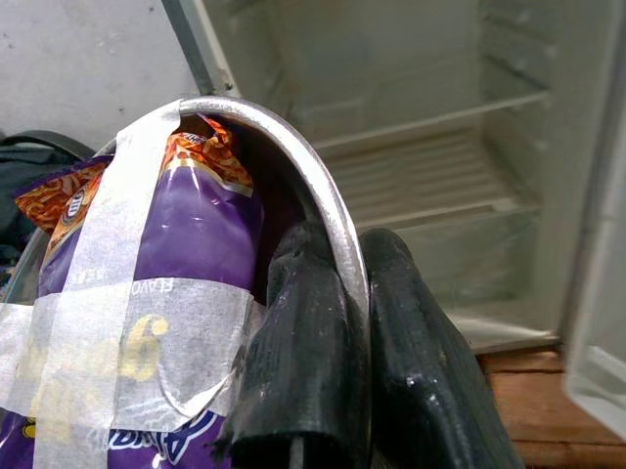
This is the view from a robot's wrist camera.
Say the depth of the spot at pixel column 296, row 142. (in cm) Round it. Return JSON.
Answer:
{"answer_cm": 10}
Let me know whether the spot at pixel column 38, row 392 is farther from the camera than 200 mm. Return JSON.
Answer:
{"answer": false}
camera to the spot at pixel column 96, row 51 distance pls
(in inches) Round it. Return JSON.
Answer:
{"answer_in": 34}
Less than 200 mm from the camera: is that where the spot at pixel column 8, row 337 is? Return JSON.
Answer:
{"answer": true}
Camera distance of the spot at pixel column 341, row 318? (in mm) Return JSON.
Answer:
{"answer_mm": 63}
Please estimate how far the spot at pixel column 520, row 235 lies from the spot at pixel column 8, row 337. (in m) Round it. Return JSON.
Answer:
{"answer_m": 0.65}
